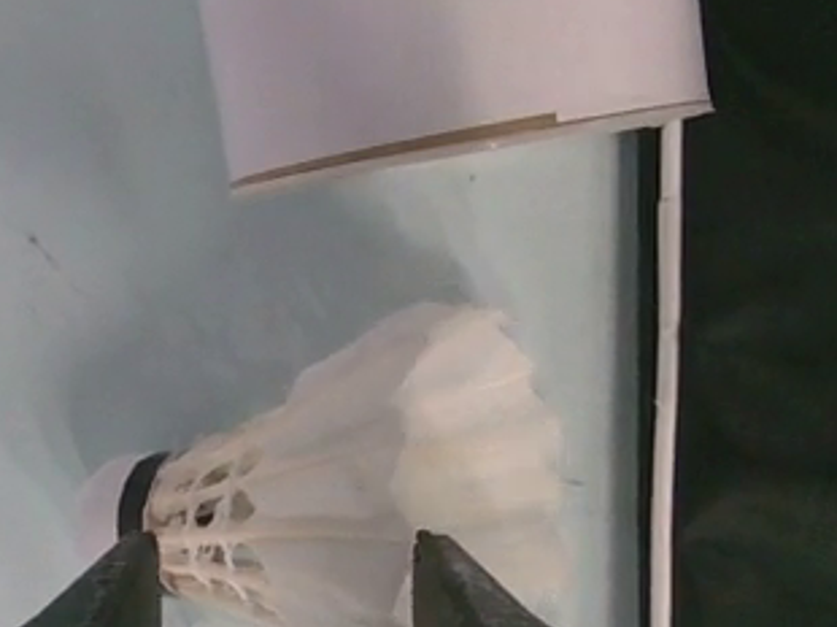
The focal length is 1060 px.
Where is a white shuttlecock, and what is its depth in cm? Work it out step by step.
Location: (290, 514)
Opposite edges: (215, 607), (560, 428)
Size in the image = √((560 - 215)² + (607 - 428)²) = 389 px
Physical size ≈ 6.1 cm
Depth = focal length · physical size / size in the image = 1060 · 6.1 / 389 = 16.6 cm
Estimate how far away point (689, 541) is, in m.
0.17
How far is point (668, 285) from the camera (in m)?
0.16
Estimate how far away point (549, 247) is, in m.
0.18
